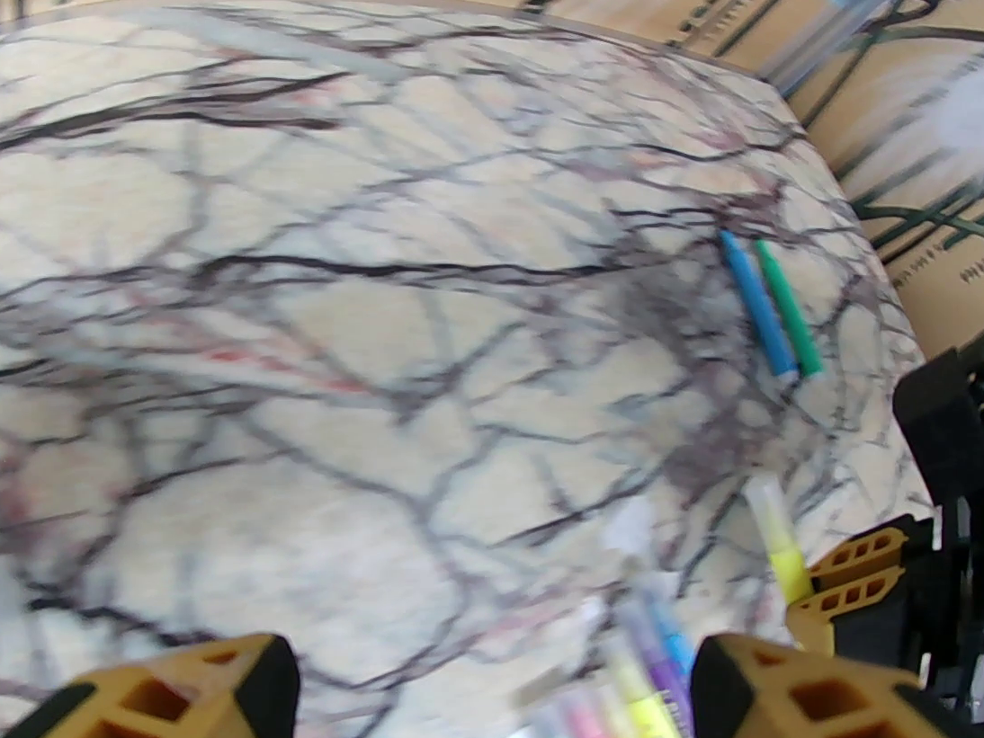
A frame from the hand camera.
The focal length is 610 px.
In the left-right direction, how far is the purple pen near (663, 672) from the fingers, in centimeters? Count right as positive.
8.6
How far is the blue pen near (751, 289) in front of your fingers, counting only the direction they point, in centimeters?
30.2
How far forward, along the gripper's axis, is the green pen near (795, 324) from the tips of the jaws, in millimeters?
299
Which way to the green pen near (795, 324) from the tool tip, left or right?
right
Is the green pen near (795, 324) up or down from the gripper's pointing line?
down
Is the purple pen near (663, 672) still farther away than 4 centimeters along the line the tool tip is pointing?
Yes
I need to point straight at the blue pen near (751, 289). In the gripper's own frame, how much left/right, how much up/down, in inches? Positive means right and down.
(7.7, 1.7)
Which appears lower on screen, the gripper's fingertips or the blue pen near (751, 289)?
The gripper's fingertips
